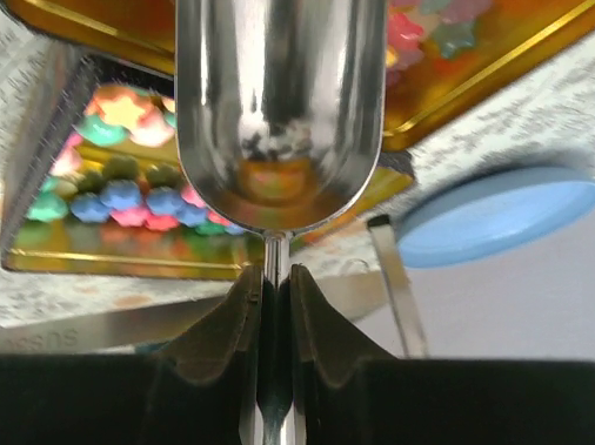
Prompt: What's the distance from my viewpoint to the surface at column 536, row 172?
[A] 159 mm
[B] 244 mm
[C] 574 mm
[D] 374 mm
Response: D

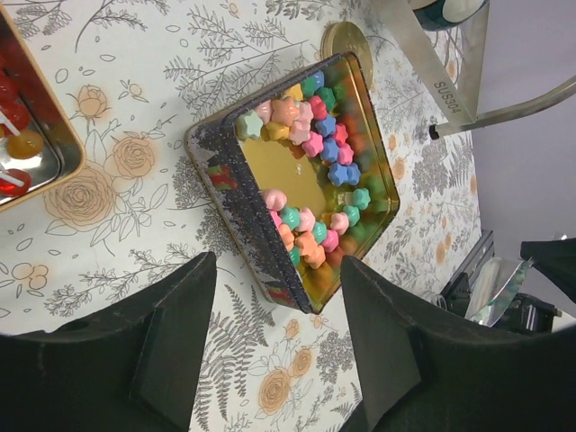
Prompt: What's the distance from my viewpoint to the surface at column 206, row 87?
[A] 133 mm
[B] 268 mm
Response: B

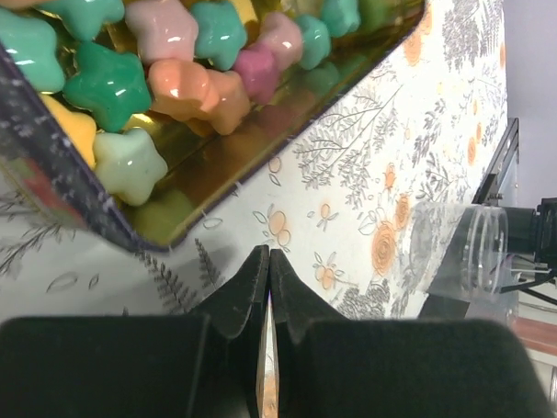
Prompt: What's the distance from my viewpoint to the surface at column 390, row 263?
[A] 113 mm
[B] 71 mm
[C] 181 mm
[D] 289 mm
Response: D

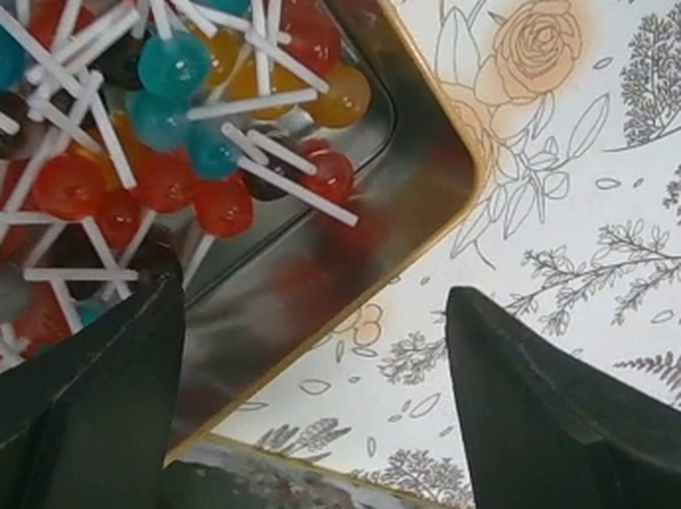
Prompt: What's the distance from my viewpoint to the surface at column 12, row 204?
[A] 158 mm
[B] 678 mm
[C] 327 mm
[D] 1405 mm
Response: A

